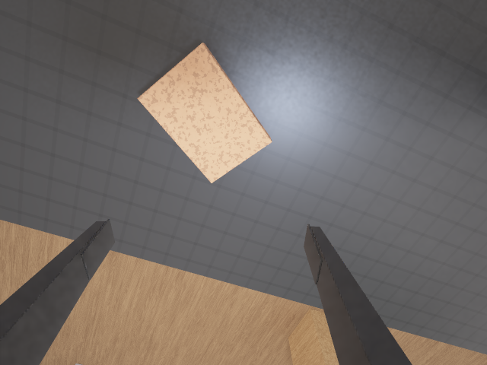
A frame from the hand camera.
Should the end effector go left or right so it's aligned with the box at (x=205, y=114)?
Left.
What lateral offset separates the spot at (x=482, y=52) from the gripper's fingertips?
Right by 26.1 cm.
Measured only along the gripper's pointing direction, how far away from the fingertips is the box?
20.2 cm.
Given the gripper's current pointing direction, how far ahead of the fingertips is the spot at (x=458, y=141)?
22.8 cm.
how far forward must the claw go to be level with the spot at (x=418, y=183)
22.6 cm.
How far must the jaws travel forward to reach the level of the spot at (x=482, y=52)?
22.9 cm.
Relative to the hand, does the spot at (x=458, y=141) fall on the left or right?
Right.
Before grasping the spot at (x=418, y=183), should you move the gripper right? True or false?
True.
